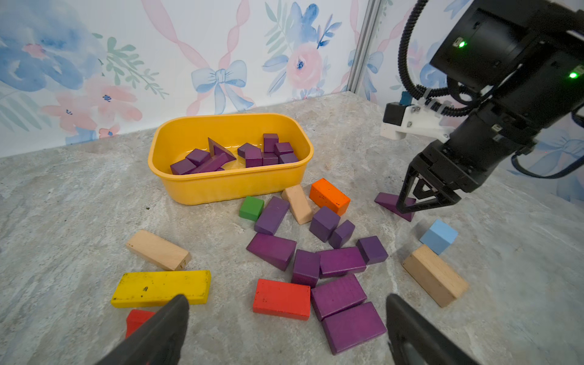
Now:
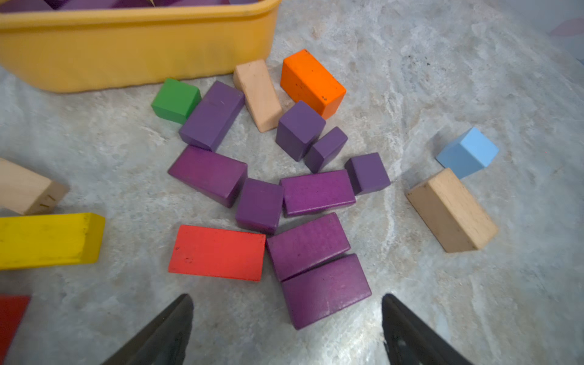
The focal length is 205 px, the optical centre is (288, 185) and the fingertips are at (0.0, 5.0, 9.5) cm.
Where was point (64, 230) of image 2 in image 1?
[195, 279]
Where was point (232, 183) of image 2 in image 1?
[289, 253]
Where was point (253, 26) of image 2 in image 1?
[295, 170]
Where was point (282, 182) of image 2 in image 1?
[317, 253]
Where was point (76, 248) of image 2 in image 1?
[201, 290]
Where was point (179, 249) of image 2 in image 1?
[258, 293]
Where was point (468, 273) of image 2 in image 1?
[463, 324]
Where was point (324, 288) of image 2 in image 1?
[352, 324]
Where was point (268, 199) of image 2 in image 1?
[310, 263]
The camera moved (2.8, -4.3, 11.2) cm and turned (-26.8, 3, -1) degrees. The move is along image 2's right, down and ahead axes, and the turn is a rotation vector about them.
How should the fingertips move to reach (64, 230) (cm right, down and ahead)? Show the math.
In image 1: (195, 279)
Lens distortion: small
With the camera's turn undone = (195, 279) rotated by (26.8, -3, 1) degrees = (190, 177)
Shift in x = 190 - 64 = 126 px
Pixels from centre = 190 - 288 = -98 px
Depth = (focal length * move right - pixels from centre * move ahead) / shift = (205 * 2.8 - (-98) * 11.2) / 126 = (574 - (-1097.6)) / 126 = 1671.6 / 126 = 13.3 cm
Right of the camera ≈ -14.5 cm
Down from the camera ≈ 2.7 cm
From the fingertips = (right, down, depth) - fingertips = (-14.5, 2.7, 13.3) - (0.0, 5.0, 9.5) = (-14.5, -2.3, 3.8) cm
Between the fingers? no
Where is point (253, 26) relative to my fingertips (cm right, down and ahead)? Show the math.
In image 1: (295, 170)
Lens distortion: small, but non-square pixels can throw off triangulation
Depth ≈ 18.5 cm
Right of the camera ≈ -3.1 cm
Down from the camera ≈ -13.5 cm
From the fingertips = (right, down, depth) - fingertips = (-3.1, -13.5, 18.5) - (0.0, 5.0, 9.5) = (-3.1, -18.5, 9.0) cm
Between the fingers? no
